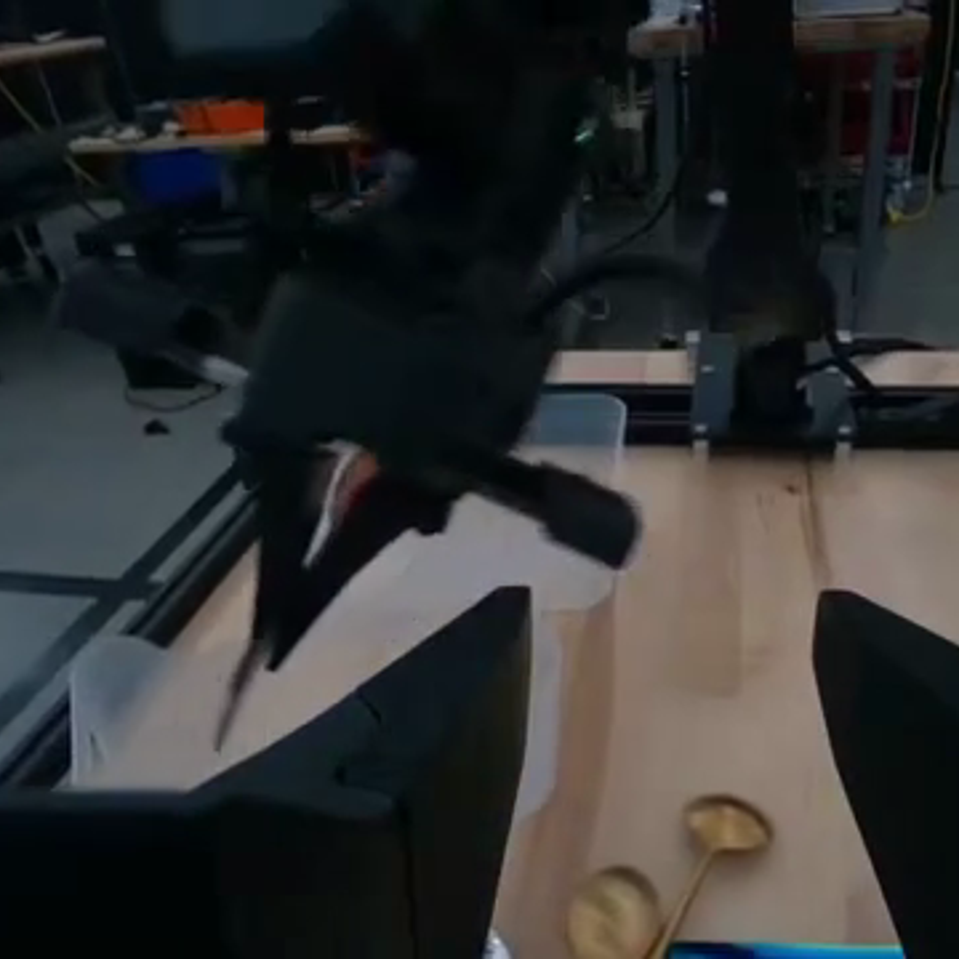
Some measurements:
Find the left/right offset of the gold spoon at pixel x=614, y=909 relative to the tips of the gripper.
Answer: 0.009 meters left
What's the z-distance of the gold spoon at pixel x=614, y=909 from the camera?
Answer: Approximately 0.343 meters
